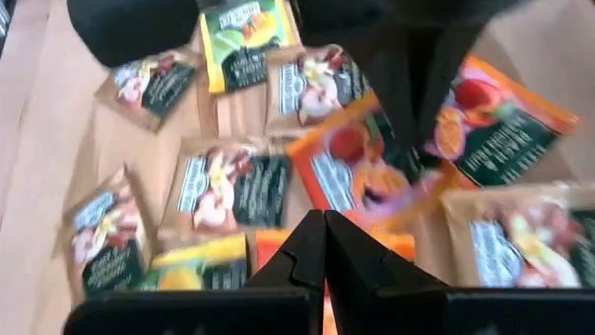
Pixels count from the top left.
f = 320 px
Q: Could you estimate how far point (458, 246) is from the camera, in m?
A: 0.147 m.
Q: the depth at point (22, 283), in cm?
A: 20.6 cm.
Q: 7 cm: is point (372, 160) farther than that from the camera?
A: Yes.
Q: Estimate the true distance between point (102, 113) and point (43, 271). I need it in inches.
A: 4.6 in.
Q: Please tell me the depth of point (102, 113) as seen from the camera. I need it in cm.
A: 24.3 cm.
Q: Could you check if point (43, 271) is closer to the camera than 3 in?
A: No.
